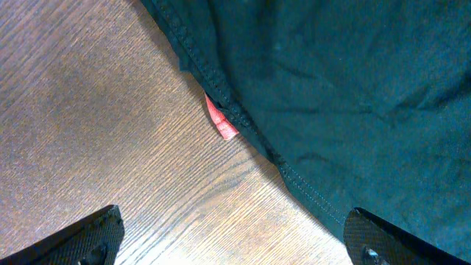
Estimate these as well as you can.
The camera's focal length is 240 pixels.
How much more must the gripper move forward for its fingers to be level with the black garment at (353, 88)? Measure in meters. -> 0.133 meters
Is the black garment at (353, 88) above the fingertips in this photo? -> Yes
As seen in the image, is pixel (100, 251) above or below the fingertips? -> Below
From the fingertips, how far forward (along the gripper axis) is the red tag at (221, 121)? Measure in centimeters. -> 10.6 centimeters
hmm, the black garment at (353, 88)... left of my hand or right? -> Right
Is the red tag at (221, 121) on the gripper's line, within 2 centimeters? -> Yes
